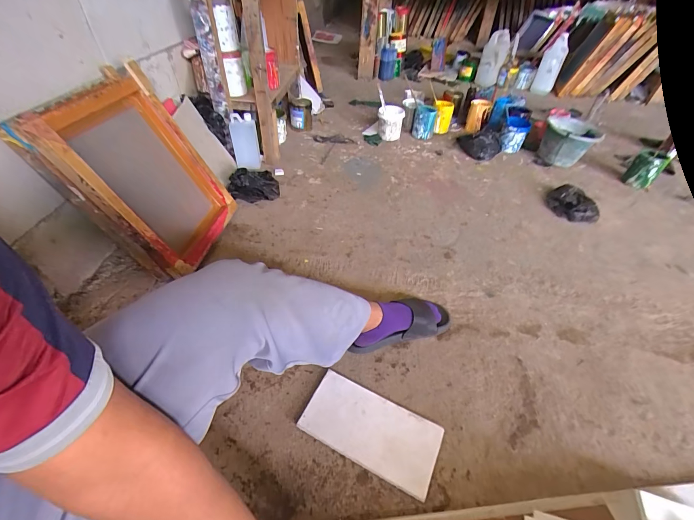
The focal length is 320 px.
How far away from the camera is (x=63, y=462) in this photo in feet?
0.82

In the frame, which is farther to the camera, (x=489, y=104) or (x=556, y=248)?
(x=489, y=104)

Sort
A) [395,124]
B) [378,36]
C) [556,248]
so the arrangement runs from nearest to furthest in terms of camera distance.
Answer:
1. [556,248]
2. [395,124]
3. [378,36]

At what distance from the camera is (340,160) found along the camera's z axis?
1389 mm

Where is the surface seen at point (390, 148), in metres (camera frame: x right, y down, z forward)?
(0.199, -0.509, 1.472)

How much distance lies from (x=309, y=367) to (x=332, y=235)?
46.4 cm

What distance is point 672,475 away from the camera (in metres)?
0.61

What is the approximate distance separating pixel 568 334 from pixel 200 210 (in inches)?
43.94

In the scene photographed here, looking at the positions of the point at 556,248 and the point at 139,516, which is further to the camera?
the point at 556,248

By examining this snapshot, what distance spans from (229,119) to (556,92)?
189.7 centimetres

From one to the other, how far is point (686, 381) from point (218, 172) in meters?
1.48

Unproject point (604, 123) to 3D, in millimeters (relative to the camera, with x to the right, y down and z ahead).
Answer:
(1322, -700, 1658)

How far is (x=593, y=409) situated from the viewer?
2.270 ft

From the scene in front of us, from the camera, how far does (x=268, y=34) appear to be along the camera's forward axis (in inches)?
63.96

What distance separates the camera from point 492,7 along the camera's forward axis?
2140mm

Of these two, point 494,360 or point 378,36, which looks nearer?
point 494,360

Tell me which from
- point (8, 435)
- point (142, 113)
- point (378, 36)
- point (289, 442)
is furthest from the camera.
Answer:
point (378, 36)

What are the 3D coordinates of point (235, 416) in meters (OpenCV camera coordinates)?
(-0.230, 0.325, 0.668)

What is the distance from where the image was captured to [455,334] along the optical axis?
825 millimetres

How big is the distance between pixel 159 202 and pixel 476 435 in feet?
3.34

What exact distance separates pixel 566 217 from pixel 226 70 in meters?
1.31

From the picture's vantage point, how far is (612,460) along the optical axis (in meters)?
0.63

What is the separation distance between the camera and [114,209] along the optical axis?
29.60 inches
